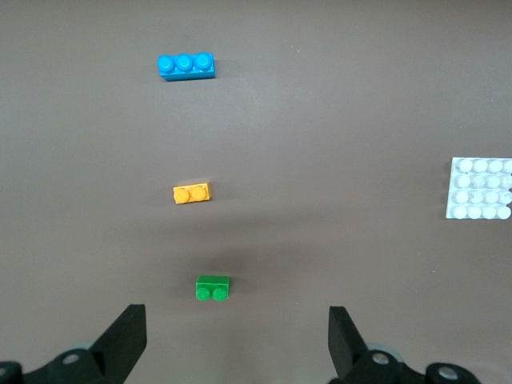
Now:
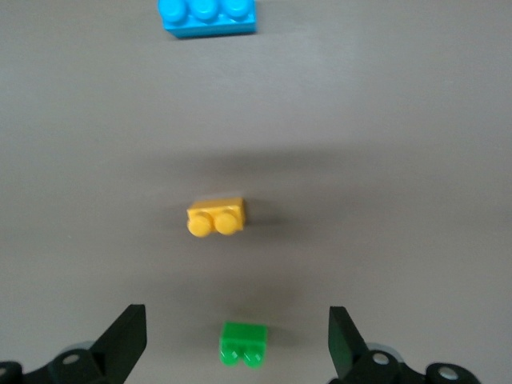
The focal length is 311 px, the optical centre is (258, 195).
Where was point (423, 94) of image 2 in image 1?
[318, 113]
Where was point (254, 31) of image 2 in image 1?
[214, 76]
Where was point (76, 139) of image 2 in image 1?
[96, 144]
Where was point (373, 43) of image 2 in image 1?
[285, 83]
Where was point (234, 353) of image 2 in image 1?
[205, 291]
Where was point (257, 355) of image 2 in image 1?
[222, 291]
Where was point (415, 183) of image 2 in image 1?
[320, 168]
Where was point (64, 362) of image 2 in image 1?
on the gripper
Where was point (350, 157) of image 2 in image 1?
[277, 152]
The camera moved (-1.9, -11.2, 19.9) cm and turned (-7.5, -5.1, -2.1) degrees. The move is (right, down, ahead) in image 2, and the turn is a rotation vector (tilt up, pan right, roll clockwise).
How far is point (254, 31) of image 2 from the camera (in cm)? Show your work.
Same point in image 1: (214, 76)
Lens distortion: small
Corrected for the turn = (214, 76) rotated by (7.5, 5.1, 2.1) degrees = (246, 27)
Disparity in x = 246 - 254 = -8 px, too small to triangulate
Depth by eye ~ 34.4 cm
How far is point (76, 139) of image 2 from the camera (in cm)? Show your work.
Same point in image 1: (96, 144)
Lens distortion: small
Corrected for the turn = (96, 144) rotated by (7.5, 5.1, 2.1) degrees = (128, 99)
Disparity in x = 128 - 76 = 52 px
Pixels from centre = 128 - 258 = -130 px
Depth = (focal length * move right - pixels from centre * move ahead) / disparity = (311 * (-1.9) - (-130) * 19.9) / 52 = (-590.9 - (-2587)) / 52 = 1996.1 / 52 = 38.4 cm
